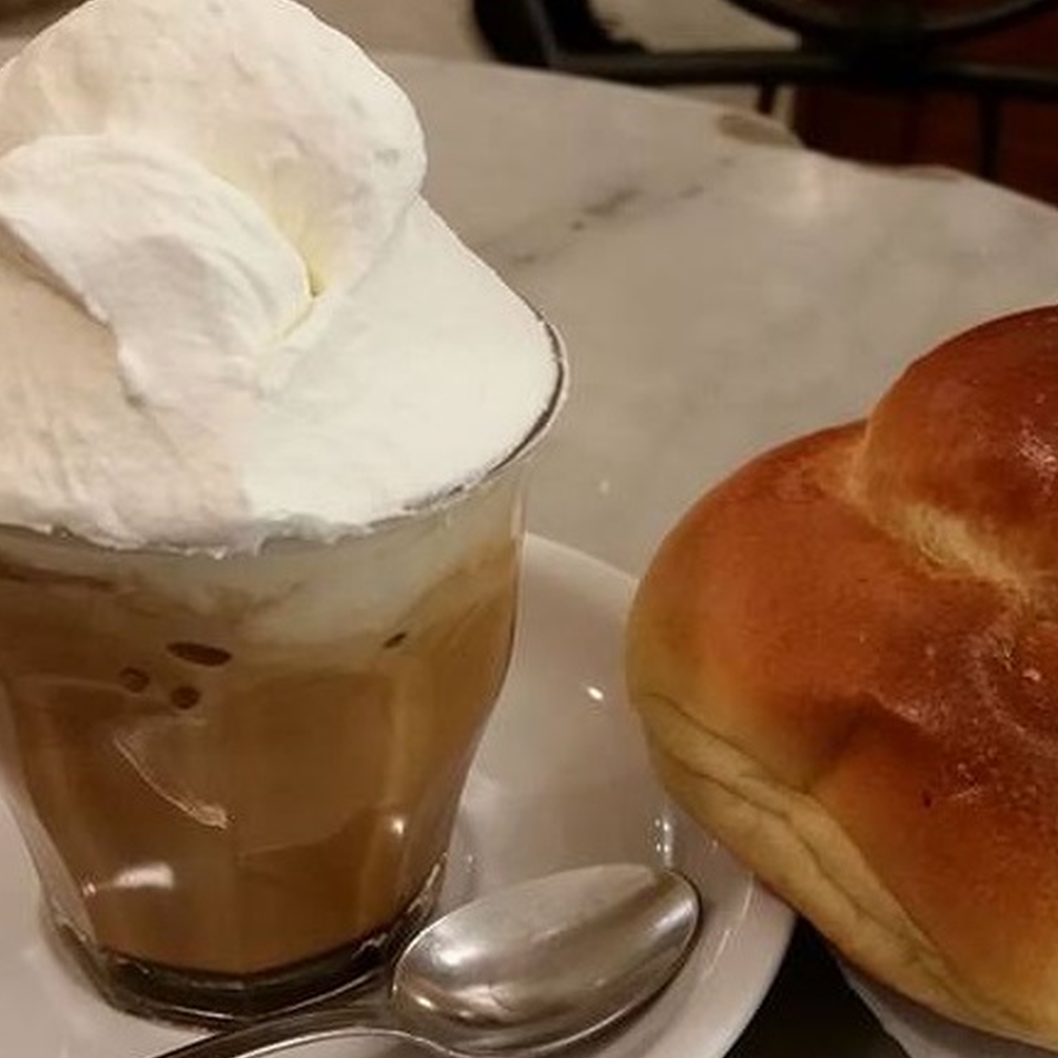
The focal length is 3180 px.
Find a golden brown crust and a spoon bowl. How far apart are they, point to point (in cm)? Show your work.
Golden brown crust: pixel (1025, 773), depth ≈ 36.4 cm
Spoon bowl: pixel (543, 963), depth ≈ 38.9 cm
Offset across the image ≈ 6.0 cm
Depth offset = 38.9 - 36.4 = 2.5 cm
Distance = √(offset across the image² + depth offset²) = √(6.0² + 2.5²) = 6.5 cm
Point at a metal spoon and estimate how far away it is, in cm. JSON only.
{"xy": [433, 1005], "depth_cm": 38.5}
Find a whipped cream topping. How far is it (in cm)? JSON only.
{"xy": [186, 294], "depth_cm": 34.3}
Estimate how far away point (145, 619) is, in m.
0.35
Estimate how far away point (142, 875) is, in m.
0.40
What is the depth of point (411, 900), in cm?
41.7
